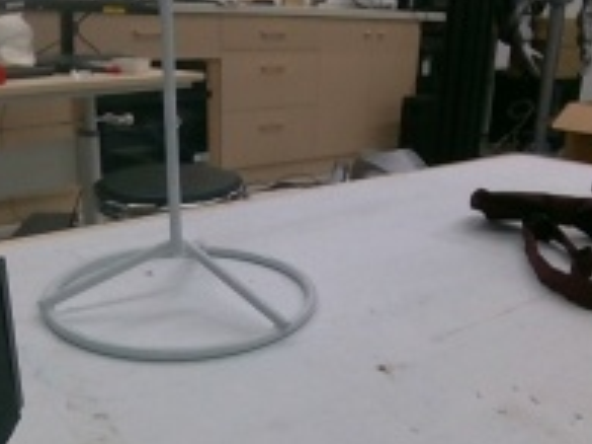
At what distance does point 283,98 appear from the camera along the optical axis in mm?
3258

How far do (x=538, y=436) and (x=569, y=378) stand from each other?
0.050 meters

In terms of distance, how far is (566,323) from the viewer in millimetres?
327

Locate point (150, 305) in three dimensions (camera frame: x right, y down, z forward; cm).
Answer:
(-7.4, 4.2, 33.0)

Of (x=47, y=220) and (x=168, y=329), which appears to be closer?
(x=168, y=329)

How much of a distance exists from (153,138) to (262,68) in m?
0.636

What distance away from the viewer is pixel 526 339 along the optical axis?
308 millimetres

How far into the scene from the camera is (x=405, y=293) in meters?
0.356

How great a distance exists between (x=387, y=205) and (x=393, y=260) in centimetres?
12.8

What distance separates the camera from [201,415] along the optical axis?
23.7 cm

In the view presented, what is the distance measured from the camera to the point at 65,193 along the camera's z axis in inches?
100.78

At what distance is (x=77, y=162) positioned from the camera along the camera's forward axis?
2021 mm

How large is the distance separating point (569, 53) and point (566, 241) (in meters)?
3.694

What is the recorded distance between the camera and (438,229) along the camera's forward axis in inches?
18.37

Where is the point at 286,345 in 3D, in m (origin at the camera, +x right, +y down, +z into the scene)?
(-0.004, 0.055, 0.294)

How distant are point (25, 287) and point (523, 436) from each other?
0.832 ft

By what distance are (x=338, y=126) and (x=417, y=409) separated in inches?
131.06

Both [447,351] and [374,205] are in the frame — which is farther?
[374,205]

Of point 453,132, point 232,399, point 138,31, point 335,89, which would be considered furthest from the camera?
point 335,89

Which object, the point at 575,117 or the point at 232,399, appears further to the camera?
the point at 575,117

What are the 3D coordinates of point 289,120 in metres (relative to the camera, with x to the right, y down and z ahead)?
(-0.036, -0.503, 3.317)

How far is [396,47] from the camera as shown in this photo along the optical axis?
11.863ft

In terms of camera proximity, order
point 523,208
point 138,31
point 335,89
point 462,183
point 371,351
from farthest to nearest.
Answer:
point 335,89 > point 138,31 > point 462,183 > point 523,208 > point 371,351
